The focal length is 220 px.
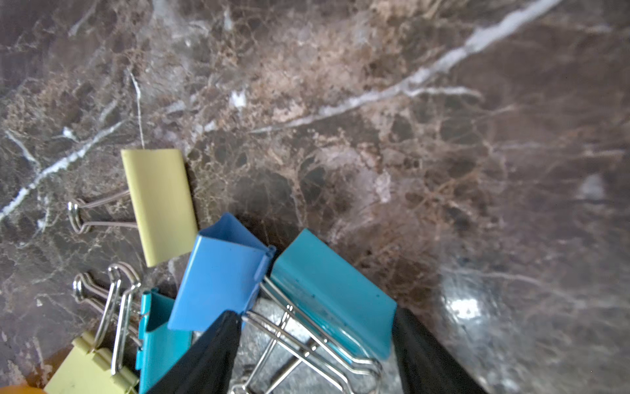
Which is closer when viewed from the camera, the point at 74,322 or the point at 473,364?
the point at 473,364

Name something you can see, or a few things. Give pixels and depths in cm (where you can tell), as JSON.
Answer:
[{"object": "teal clip", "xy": [334, 300]}, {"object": "blue clip", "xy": [221, 279], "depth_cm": 9.6}]

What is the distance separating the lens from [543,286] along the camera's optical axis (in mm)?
82

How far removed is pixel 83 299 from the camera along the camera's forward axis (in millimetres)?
154

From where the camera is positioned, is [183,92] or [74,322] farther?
[74,322]

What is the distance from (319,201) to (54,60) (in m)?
0.183

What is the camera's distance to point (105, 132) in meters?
0.131

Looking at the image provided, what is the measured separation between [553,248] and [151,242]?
0.163 meters

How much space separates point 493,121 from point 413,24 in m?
0.044

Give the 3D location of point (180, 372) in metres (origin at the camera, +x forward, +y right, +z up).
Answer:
(0.062, -0.037, -0.046)

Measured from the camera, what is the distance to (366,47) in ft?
0.288

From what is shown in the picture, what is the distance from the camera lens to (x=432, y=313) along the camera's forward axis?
93mm

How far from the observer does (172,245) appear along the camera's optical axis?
0.357ft

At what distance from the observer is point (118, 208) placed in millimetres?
136

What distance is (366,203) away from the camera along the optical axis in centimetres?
9.5

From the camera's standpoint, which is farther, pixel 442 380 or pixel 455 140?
pixel 455 140

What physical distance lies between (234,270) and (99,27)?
147 mm

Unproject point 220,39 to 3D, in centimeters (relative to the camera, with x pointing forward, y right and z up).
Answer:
(10.4, -4.4, 6.9)
